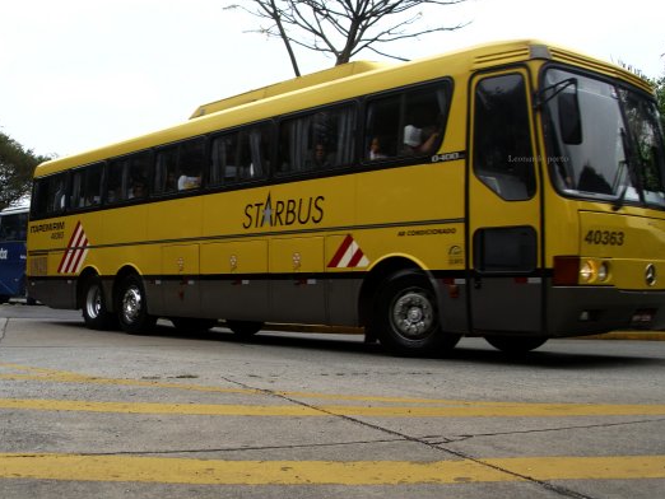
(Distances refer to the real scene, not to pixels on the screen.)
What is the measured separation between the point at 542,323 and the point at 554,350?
333cm

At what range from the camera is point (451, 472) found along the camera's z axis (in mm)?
3792

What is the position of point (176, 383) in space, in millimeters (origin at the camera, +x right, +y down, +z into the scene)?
(-1255, 1081, 6511)

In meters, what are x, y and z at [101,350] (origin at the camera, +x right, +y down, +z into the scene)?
(-2.65, 1.16, 9.29)

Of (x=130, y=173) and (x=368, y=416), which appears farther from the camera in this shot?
(x=130, y=173)

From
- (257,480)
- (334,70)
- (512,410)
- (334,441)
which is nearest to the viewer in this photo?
(257,480)

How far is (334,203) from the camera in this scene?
975 cm

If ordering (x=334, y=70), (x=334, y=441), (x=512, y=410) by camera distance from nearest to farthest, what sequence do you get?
(x=334, y=441), (x=512, y=410), (x=334, y=70)

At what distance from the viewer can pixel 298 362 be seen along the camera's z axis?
27.8 ft

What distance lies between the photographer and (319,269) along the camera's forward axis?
9977 mm

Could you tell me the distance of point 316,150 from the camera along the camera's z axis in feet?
33.2

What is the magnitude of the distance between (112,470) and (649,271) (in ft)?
19.6

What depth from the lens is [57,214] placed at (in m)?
15.8

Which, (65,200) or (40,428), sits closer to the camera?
(40,428)

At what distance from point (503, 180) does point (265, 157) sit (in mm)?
4018

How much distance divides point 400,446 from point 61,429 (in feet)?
6.40

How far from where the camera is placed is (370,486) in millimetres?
3594

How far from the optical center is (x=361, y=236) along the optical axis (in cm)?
939

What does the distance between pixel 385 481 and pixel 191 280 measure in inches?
347

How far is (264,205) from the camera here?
10.8 m

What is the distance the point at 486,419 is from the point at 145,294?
897cm

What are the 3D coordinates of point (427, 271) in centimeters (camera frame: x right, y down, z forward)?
(101, 24, 856)

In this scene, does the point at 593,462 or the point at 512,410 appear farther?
the point at 512,410
